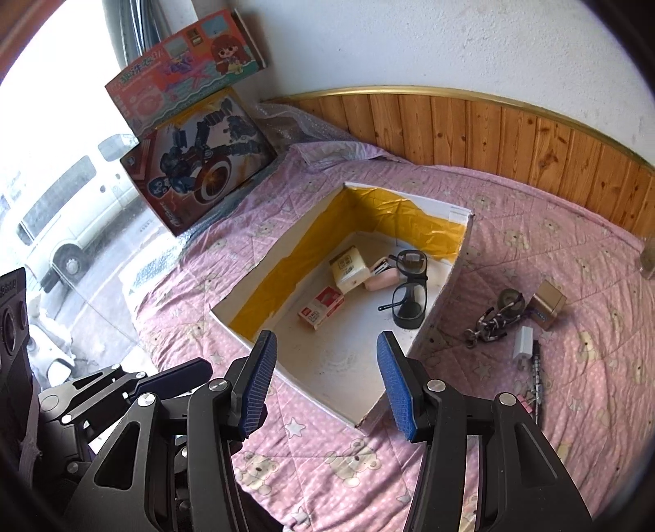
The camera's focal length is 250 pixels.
Relative to the camera, the spot at pixel (x=456, y=164) sits at a depth of 22.5 inches.
The distance between the lens and the spot at pixel (x=211, y=279) is 20.3 inches.
The distance from the camera to the spot at pixel (x=225, y=274) is 20.4 inches.
The estimated depth of the spot at pixel (x=417, y=118) from the camera is 21.5 inches.
The spot at pixel (x=229, y=308) lies at roughly 12.3 inches from the camera.
From the look of it, the spot at pixel (x=439, y=220) is 13.7 inches from the camera.
The spot at pixel (x=319, y=325) sits 15.0 inches from the camera.
The estimated distance from the spot at pixel (x=225, y=274) to the spot at pixel (x=456, y=164) is 25.3 inches.
